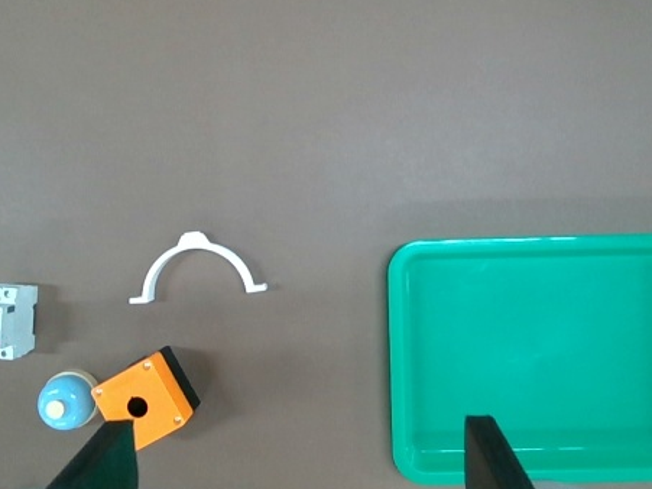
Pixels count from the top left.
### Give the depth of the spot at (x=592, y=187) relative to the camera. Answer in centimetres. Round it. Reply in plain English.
It's roughly 61 cm from the lens.

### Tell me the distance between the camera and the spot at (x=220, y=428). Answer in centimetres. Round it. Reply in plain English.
Approximately 64 cm.

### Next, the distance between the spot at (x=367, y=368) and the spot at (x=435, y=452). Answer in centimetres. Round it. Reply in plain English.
Around 12 cm, point to point.

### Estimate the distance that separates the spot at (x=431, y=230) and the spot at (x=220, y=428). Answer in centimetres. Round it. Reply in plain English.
Just about 33 cm.

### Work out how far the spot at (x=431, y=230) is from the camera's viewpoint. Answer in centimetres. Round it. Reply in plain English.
It's 62 cm away.

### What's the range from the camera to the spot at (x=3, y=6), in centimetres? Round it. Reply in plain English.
I'd say 63 cm.

